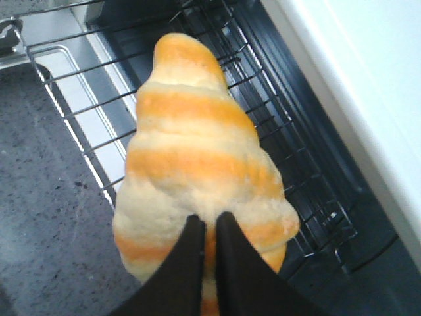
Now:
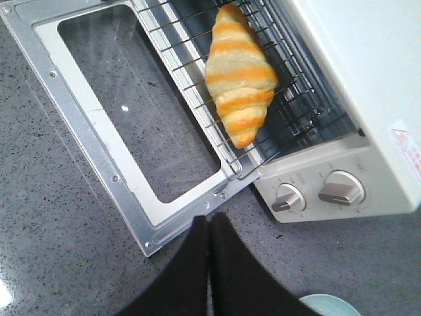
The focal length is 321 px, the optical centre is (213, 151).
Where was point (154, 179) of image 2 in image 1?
out of view
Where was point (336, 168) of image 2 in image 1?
out of view
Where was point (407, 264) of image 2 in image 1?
out of view
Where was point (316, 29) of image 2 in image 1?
[393, 160]
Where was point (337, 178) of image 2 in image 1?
out of view
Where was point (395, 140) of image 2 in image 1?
out of view
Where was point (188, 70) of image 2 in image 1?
hidden
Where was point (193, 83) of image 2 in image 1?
hidden
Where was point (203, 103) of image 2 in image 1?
hidden
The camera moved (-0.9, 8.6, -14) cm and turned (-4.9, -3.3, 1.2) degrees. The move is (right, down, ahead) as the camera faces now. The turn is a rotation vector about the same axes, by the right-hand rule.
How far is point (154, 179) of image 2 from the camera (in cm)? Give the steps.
Match in image 1: out of view, so can't triangulate
Depth by eye ≈ 36.4 cm
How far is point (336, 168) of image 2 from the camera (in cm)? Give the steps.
Match in image 1: out of view, so can't triangulate
Depth by eye ≈ 29.0 cm
